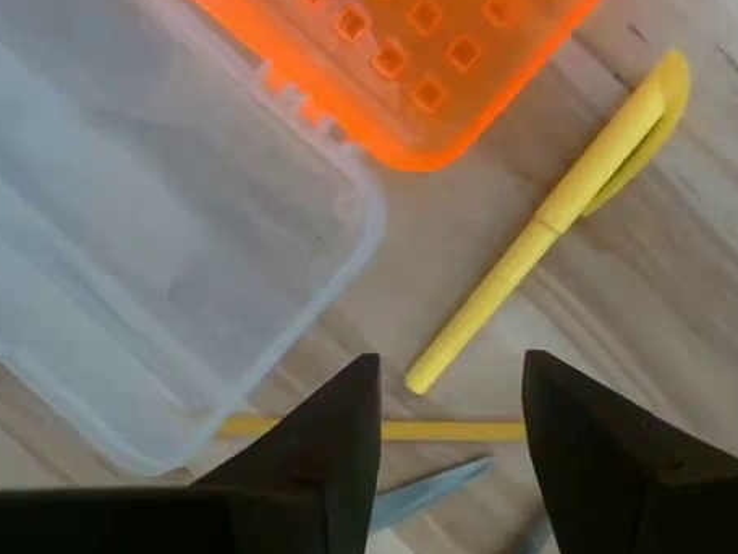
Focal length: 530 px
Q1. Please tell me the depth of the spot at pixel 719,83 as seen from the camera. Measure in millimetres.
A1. The spot at pixel 719,83 sits about 157 millimetres away.

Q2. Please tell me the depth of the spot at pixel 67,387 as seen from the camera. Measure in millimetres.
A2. The spot at pixel 67,387 sits about 228 millimetres away.

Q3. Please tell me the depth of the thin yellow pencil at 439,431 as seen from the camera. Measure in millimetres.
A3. The thin yellow pencil at 439,431 sits about 196 millimetres away.

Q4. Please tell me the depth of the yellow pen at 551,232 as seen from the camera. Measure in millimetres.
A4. The yellow pen at 551,232 sits about 170 millimetres away.

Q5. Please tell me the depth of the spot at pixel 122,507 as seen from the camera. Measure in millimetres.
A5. The spot at pixel 122,507 sits about 35 millimetres away.

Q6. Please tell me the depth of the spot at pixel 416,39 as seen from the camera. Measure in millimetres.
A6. The spot at pixel 416,39 sits about 169 millimetres away.

